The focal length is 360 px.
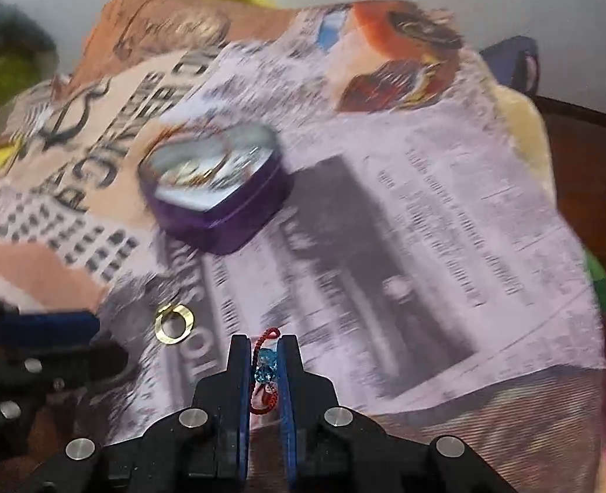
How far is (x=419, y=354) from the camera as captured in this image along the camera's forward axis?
0.151 metres

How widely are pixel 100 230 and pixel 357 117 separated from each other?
231 millimetres

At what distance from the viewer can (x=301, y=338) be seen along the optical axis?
0.163 m

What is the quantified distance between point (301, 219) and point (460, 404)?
0.138 meters

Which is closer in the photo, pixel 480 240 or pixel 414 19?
pixel 480 240

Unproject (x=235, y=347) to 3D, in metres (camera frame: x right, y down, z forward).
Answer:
(-0.021, 0.032, 0.109)

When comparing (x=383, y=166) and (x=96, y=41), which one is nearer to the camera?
(x=383, y=166)

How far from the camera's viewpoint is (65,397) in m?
0.139

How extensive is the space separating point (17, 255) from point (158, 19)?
0.552 meters

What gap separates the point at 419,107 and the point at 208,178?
227 millimetres

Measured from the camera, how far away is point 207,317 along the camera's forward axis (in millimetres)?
176

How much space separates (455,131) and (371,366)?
0.751 ft

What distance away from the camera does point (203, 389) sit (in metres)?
0.087

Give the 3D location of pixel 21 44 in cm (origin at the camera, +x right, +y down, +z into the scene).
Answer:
(-124.8, -96.3, 108.4)

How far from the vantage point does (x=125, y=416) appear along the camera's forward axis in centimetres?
13.6

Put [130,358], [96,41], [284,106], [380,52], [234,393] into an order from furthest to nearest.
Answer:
[96,41] → [380,52] → [284,106] → [130,358] → [234,393]

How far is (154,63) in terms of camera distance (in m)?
0.367

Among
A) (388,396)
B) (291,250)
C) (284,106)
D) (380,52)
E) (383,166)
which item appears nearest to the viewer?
(388,396)

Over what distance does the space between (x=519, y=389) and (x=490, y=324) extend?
37 mm

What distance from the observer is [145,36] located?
0.512 meters

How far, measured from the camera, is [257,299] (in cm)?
18.0

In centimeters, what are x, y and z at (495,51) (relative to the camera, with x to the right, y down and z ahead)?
(76.4, -74.2, 110.2)

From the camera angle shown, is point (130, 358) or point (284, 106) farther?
point (284, 106)
